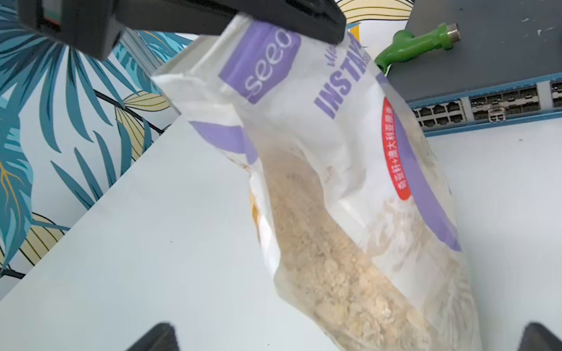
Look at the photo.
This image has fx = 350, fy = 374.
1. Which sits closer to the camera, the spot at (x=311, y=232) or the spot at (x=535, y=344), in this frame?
the spot at (x=535, y=344)
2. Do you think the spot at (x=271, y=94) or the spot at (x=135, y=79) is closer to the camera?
the spot at (x=271, y=94)
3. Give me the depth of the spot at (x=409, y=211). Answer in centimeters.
13.8 cm
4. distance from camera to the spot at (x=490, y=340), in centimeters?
20.3 cm
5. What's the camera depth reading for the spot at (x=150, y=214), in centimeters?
58.4 cm
